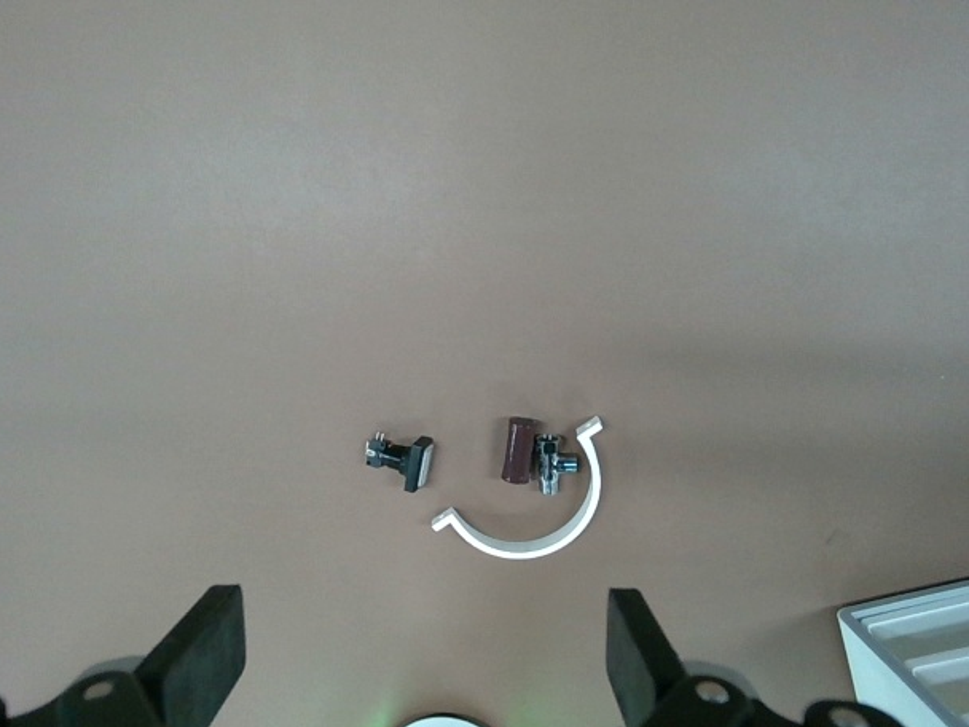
Q: lateral offset of the dark cylinder near column 517, row 466 from the end effector's fingertips. Give it in centimeters. 6.1 to the right
Report the distance the dark cylinder near column 517, row 466 lies ahead of the fingertips along the gripper's heading. Give it in centimeters. 43.3
